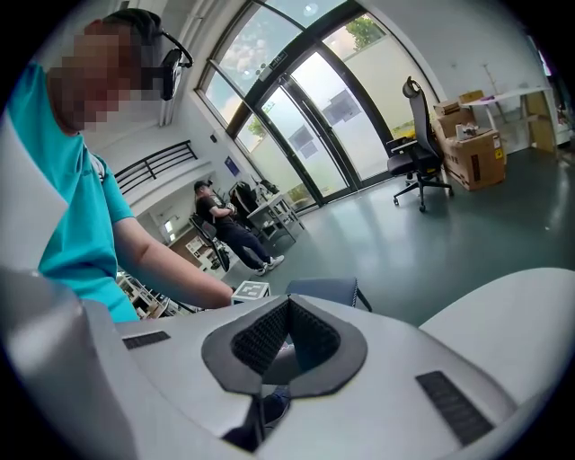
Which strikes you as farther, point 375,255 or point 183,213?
point 183,213

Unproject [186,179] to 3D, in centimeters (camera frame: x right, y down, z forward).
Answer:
(-245.7, -115.9, 267.1)

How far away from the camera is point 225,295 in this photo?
28.4 cm

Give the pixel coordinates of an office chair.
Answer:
(417, 171)

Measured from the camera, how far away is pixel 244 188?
281.3cm

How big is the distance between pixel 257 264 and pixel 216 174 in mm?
2768

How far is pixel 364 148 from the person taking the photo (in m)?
1.765

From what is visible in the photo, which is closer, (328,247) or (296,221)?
(328,247)

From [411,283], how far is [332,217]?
148.6 centimetres

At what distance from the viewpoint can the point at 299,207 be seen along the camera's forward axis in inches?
122.02

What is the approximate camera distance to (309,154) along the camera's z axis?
2.223 m

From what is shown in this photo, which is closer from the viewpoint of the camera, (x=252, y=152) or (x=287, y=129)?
(x=287, y=129)

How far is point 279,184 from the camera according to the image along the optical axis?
2941 mm

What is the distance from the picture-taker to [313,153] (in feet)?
7.163

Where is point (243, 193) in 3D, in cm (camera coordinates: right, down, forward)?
(-102.4, -76.5, 288.0)

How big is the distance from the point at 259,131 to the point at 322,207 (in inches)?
78.55

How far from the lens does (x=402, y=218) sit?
1.093 metres

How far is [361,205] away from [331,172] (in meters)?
0.841
